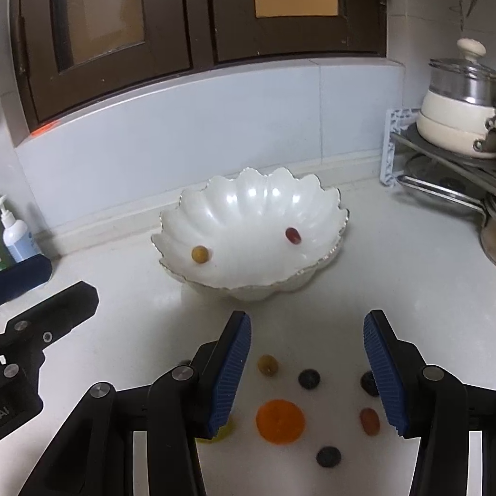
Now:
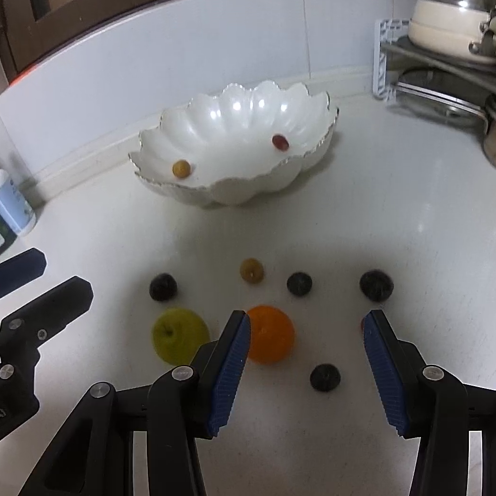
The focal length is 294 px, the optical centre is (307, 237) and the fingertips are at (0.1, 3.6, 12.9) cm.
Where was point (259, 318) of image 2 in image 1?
[273, 408]
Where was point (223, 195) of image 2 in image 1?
[242, 295]
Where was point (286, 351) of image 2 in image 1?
[296, 435]
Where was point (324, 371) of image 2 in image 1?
[328, 452]
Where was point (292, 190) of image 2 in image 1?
[304, 287]
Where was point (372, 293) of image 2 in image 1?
[371, 390]
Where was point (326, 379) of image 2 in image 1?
[330, 458]
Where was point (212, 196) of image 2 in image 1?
[233, 296]
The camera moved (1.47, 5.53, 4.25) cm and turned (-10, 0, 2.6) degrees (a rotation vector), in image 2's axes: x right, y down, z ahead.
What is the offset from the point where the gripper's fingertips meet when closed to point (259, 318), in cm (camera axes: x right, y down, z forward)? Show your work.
Match in image 1: (273, 408)
Lens distortion: too large to triangulate
Depth: about 21.3 cm
Right of the camera: about -3.6 cm
Down from the camera: about 6.1 cm
Offset = (right, down, depth) - fingertips = (-3.6, 6.1, 21.3) - (0.1, 3.6, 12.9) = (-3.7, 2.5, 8.4) cm
Between the fingers? no
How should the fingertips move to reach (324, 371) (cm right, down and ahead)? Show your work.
Match in image 1: (328, 452)
Lens distortion: too large to triangulate
Depth: about 20.2 cm
Right of the camera: about 1.3 cm
Down from the camera: about 9.9 cm
Offset = (right, down, depth) - fingertips = (1.3, 9.9, 20.2) - (0.1, 3.6, 12.9) = (1.2, 6.3, 7.3) cm
Between the fingers? no
